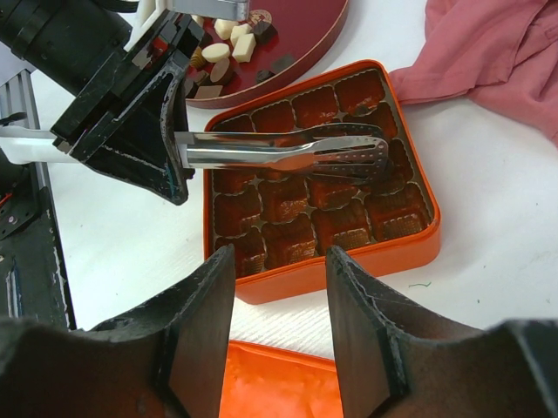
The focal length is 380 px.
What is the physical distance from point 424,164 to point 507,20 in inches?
5.61

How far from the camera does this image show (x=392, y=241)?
261 mm

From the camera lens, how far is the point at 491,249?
28.5 centimetres

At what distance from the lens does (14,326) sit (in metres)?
0.034

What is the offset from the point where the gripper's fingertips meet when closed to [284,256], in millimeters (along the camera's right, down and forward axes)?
(5, 25, 182)

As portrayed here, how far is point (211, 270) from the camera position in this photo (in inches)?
4.41

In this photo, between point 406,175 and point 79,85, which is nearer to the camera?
point 79,85

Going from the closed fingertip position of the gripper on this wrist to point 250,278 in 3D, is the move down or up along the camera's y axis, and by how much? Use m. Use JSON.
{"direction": "down", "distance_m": 0.035}

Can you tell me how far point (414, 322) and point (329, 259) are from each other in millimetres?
56

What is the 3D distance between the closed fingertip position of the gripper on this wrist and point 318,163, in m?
0.138

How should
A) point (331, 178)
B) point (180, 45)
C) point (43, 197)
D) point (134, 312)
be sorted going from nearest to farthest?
1. point (134, 312)
2. point (180, 45)
3. point (331, 178)
4. point (43, 197)

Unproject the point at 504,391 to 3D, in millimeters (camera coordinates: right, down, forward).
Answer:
(20, 17, 34)

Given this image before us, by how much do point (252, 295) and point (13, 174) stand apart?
43.9cm

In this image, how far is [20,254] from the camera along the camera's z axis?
483 millimetres

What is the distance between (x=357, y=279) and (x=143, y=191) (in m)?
0.400

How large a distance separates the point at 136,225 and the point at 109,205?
0.199 feet

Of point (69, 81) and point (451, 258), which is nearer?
point (69, 81)

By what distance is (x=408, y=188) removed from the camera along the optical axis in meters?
0.288

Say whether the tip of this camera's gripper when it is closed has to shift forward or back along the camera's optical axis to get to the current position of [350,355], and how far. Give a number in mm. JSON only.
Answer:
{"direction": "back", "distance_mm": 61}

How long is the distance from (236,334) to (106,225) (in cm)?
22.9

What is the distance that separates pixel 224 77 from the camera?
470 millimetres

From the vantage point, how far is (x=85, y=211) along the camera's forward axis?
481 millimetres

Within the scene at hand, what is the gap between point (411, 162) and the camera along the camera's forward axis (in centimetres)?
28.7

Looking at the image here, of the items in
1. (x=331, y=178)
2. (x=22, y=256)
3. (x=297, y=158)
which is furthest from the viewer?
(x=22, y=256)

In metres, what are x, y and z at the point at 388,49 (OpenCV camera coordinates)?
(0.122, -0.178, 0.417)

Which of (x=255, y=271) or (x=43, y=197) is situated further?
(x=43, y=197)

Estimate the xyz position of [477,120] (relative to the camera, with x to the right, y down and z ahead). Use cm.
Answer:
(18.0, -8.0, 33.8)
